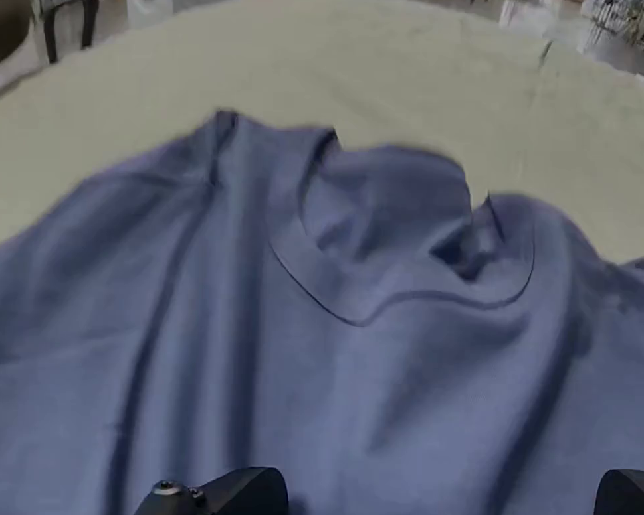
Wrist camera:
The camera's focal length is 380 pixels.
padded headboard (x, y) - not in view
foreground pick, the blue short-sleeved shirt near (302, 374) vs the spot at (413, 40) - the blue short-sleeved shirt near (302, 374)
